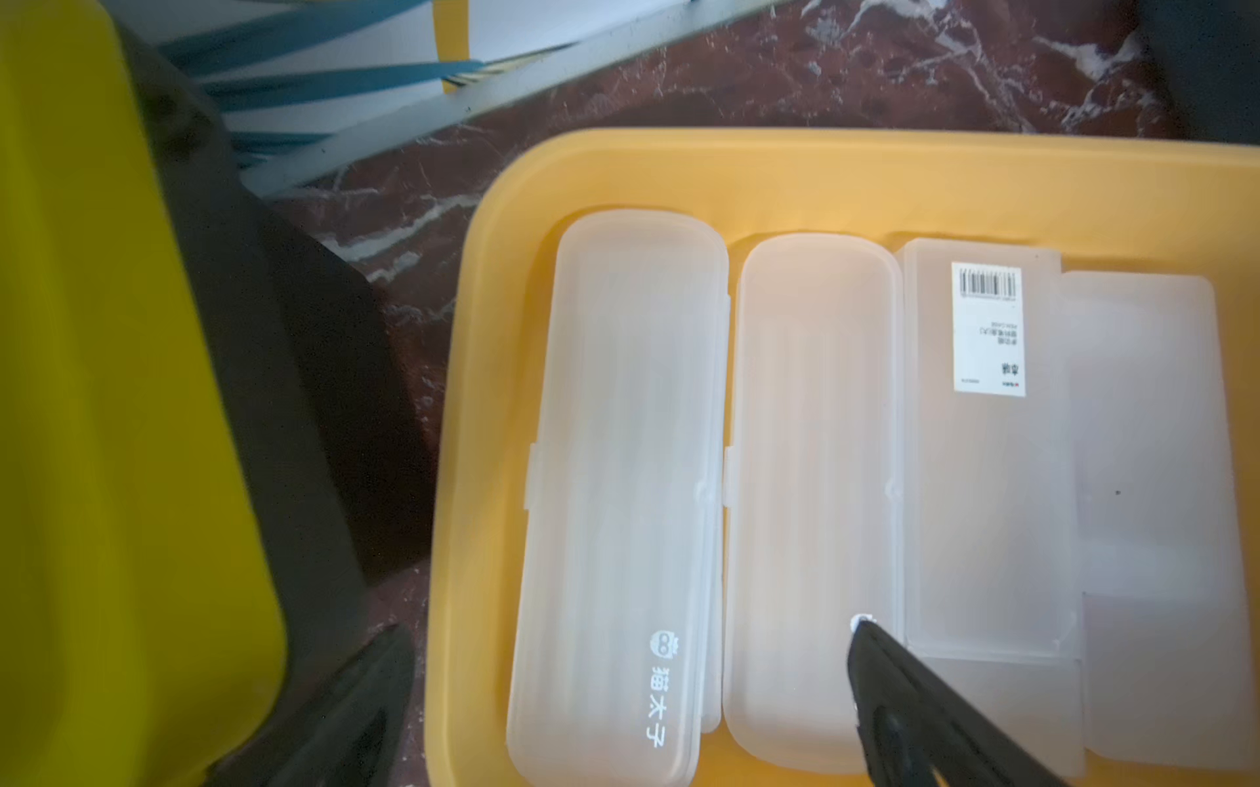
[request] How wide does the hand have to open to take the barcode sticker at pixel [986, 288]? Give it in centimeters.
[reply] About 3.2 cm
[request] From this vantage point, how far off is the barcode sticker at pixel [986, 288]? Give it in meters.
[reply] About 0.198 m
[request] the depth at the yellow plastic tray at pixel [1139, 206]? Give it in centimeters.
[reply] About 18.2 cm
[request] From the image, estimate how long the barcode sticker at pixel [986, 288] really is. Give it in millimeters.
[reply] About 55 mm
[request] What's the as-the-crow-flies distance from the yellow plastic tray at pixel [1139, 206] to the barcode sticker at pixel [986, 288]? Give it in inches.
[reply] About 2.4 in
